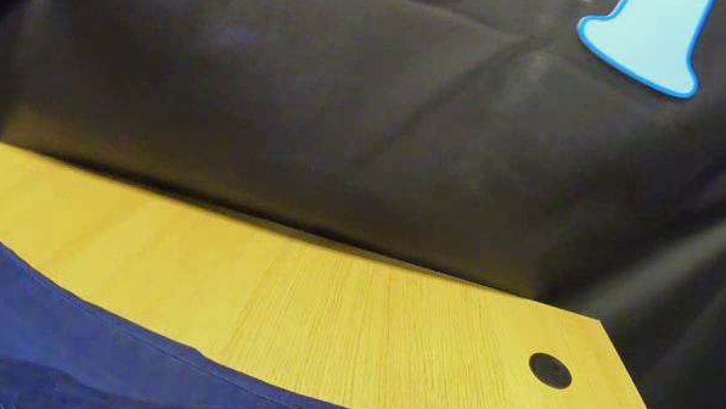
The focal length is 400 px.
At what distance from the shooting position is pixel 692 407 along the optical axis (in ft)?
1.341

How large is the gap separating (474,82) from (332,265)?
0.265m

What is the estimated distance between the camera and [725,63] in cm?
29.2

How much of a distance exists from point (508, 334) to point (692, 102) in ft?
1.255

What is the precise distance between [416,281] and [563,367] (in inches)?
8.07

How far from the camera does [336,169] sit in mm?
393

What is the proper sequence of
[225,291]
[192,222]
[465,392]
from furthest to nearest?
[192,222]
[225,291]
[465,392]

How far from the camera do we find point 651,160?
35.1cm

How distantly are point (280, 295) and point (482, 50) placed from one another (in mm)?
323

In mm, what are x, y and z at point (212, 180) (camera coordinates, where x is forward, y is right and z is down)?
(427, -174, -38)

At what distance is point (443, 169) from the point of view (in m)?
0.382

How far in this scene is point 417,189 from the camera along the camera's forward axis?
39.2 cm

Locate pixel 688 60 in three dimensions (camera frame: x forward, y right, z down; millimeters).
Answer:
(300, 331, -216)

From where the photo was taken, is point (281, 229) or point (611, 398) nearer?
point (611, 398)

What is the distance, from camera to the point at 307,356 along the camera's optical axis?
30.2 cm

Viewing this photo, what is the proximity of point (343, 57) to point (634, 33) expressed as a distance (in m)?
0.290

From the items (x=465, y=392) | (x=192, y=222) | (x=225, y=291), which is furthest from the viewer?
(x=192, y=222)

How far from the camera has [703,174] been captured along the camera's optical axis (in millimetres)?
352

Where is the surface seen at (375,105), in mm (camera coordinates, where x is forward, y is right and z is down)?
(364, 6, -107)

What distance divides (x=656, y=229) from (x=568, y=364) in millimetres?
232

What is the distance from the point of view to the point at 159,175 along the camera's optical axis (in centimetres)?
42.9

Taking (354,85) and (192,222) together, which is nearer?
(354,85)
